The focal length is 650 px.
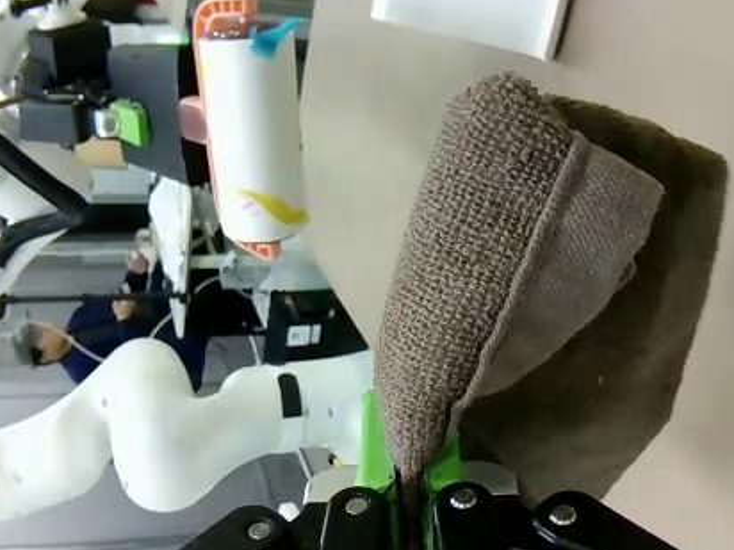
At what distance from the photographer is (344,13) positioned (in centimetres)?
66.9

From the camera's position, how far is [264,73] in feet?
0.95

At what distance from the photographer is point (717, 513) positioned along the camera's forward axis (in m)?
0.28

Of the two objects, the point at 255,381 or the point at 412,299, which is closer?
the point at 412,299

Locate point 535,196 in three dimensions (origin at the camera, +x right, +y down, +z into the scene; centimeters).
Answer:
(2.9, -1.3, 10.8)

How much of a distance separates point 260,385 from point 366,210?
0.839 ft

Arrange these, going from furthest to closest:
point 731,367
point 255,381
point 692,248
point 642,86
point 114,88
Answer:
point 255,381 > point 114,88 > point 642,86 > point 731,367 > point 692,248

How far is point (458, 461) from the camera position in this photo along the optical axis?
0.12 meters

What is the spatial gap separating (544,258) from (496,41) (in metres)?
0.31

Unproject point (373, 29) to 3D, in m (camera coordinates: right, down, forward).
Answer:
(0.005, -0.242, 0.611)

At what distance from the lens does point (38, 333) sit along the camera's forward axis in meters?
2.47

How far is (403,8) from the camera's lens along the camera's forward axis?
383 mm

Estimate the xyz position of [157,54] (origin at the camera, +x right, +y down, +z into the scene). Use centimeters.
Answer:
(-12.4, -12.8, 35.4)

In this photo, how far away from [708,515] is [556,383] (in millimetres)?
213

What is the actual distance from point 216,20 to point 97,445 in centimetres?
56.1

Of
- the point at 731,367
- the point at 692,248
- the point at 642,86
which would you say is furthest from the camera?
the point at 642,86

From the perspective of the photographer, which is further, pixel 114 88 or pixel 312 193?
pixel 312 193

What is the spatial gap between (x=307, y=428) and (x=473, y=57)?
487mm

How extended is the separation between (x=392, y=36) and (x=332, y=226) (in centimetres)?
23.5

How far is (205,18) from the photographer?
300mm

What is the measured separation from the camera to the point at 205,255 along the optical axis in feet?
7.47

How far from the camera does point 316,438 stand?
781 millimetres

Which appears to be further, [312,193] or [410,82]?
[312,193]
